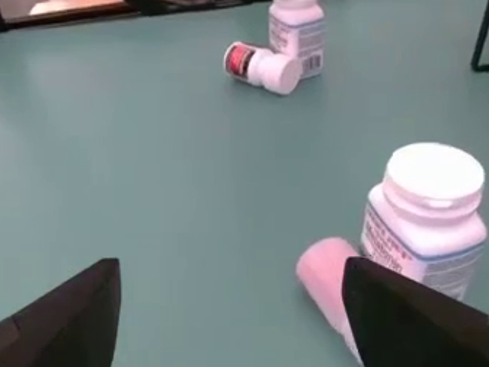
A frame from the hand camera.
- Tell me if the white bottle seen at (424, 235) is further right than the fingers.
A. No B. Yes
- B.
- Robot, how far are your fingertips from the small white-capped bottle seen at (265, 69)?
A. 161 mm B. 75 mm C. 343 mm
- C.
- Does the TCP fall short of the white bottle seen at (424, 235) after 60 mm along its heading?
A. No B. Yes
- B.
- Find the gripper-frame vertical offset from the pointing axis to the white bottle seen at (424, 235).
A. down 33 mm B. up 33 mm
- A.
